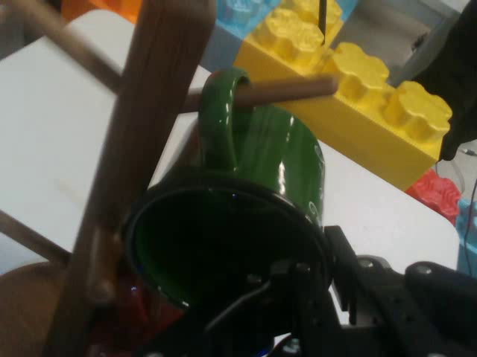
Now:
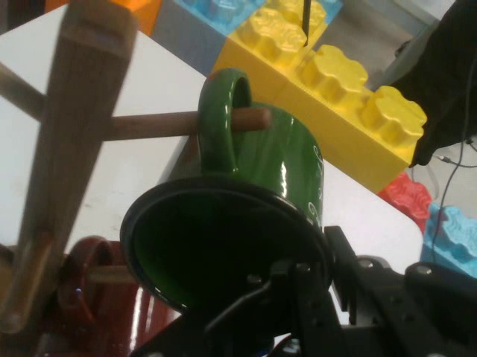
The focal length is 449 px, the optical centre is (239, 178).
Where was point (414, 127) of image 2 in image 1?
[439, 122]
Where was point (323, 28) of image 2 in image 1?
[339, 26]
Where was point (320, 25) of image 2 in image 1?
[337, 23]
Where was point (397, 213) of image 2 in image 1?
[429, 212]
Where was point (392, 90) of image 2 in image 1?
[415, 85]
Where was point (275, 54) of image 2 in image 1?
[293, 55]
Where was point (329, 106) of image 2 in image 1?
[350, 105]
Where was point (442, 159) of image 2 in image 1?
[466, 152]
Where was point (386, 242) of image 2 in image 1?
[419, 243]
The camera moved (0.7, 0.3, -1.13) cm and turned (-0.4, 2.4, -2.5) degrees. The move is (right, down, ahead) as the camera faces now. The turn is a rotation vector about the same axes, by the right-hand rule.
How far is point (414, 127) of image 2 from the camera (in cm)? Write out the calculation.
Match in image 1: (439, 122)
Lens distortion: small
Corrected for the turn = (439, 122) rotated by (0.4, -2.4, 2.5) degrees = (419, 128)
Disparity in x = 419 - 414 = 5 px, too small to triangulate
Estimated depth ≈ 97.0 cm
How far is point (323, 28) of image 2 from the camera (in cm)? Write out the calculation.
Match in image 1: (339, 26)
Lens distortion: small
Corrected for the turn = (339, 26) rotated by (0.4, -2.4, 2.5) degrees = (326, 28)
Disparity in x = 326 - 323 = 3 px, too small to triangulate
Estimated depth ≈ 116.7 cm
